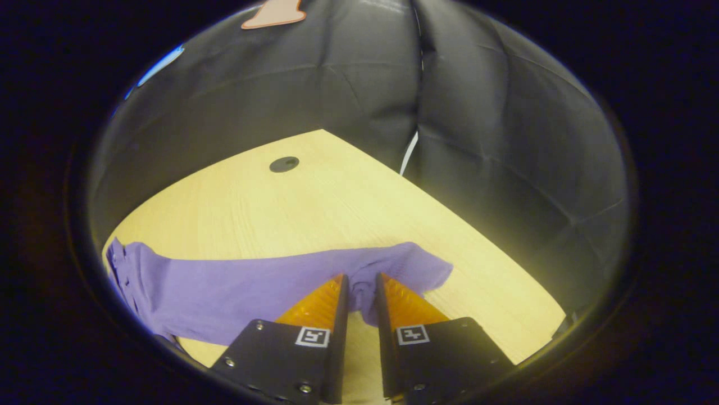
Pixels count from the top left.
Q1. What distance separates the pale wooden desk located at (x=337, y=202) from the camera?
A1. It's roughly 19 cm from the lens.

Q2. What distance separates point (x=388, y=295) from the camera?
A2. It's roughly 10 cm from the lens.

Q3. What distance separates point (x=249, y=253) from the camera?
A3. It's roughly 14 cm from the lens.

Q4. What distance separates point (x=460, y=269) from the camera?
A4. It's roughly 13 cm from the lens.

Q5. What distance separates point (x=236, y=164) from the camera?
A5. It's roughly 26 cm from the lens.

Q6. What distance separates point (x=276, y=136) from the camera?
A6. It's roughly 36 cm from the lens.

